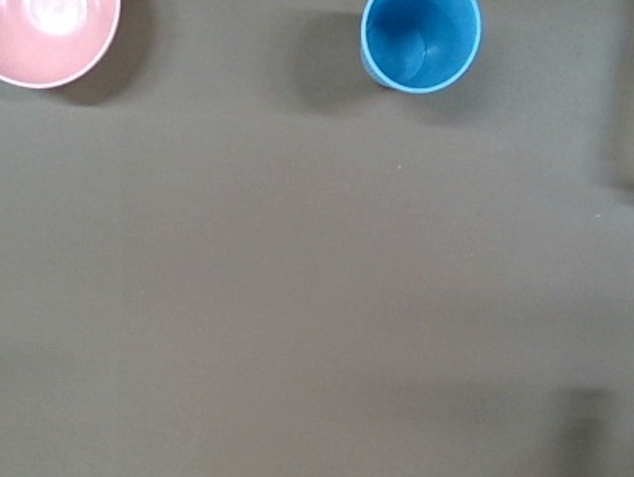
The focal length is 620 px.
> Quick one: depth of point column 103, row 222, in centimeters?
Around 48.2 cm.
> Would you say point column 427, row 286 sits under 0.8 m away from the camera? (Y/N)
Y
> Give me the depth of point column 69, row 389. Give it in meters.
Close to 0.502 m.
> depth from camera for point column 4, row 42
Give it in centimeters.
I'd say 43.5 cm.
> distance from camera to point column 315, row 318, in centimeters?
Close to 50.5 cm.
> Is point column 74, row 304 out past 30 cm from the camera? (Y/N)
Y
